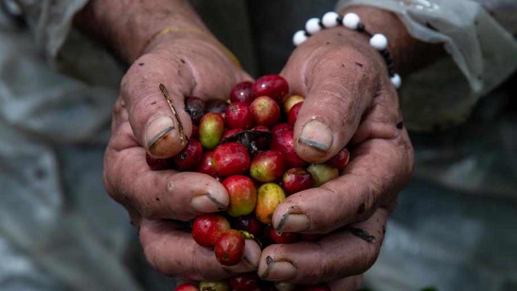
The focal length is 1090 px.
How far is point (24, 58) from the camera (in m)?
0.704
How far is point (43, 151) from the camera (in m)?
0.705
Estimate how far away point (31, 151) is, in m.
0.707
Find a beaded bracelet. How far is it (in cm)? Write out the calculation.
Pixel: (348, 25)
Edge pixels: (309, 19), (400, 75)
Size in pixels = √((400 - 309)² + (75 - 19)²) = 107 px
Physical size ≈ 4.9 cm
Depth = focal length × physical size / size in pixels = 1090 × 4.9 / 107 = 49.9 cm
